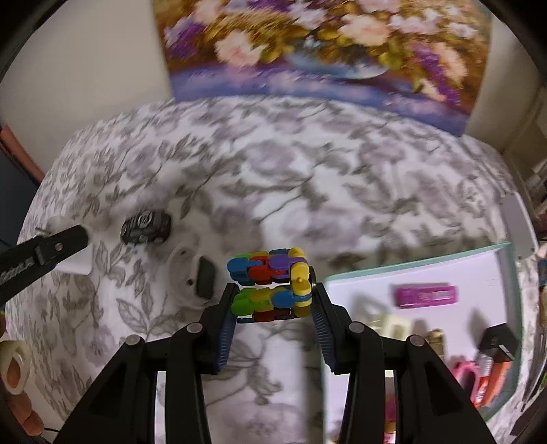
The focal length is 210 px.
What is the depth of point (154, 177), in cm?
25.1
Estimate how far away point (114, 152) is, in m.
0.29
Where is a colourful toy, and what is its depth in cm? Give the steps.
Pixel: (282, 265)
Edges: (266, 251), (273, 320)
Size in pixels = sqrt((273 - 266)^2 + (320 - 251)^2) = 69 px
Physical size ≈ 3.5 cm
Distance from the camera = focal length * physical size / size in pixels = 210 * 3.5 / 69 = 10.7 cm
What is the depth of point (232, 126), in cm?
27.8
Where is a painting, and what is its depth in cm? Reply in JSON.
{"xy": [278, 59], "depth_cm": 24.9}
